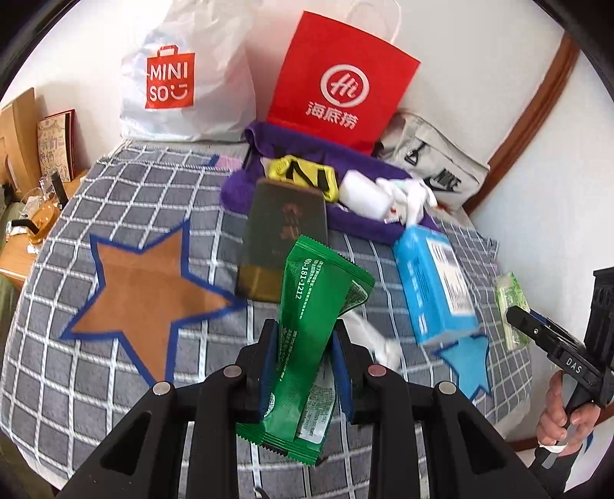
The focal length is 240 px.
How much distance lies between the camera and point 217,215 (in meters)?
0.265

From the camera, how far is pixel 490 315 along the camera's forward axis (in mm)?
359

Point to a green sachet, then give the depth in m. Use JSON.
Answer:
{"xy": [307, 326], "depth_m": 0.114}

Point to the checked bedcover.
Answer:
(115,384)

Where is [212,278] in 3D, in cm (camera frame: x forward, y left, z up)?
(22.4, 9.1, -1.2)

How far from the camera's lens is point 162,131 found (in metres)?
0.293

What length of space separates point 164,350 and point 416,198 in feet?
1.363

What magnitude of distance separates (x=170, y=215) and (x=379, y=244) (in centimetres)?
29.1

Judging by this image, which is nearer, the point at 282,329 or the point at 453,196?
the point at 282,329

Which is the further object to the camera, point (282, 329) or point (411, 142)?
point (411, 142)

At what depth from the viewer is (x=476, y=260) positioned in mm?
456

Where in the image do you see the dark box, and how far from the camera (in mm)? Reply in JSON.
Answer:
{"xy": [286, 238], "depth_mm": 204}

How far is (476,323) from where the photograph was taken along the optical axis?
24.6cm

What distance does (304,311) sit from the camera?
11.8cm

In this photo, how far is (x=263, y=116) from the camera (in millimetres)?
399

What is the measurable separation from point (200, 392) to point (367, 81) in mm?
464

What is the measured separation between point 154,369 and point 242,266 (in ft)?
0.393

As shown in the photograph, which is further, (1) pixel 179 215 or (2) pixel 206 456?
(1) pixel 179 215

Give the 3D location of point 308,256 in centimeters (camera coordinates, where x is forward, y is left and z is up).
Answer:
(12.6, -0.3, 0.5)

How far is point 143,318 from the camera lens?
0.176 m
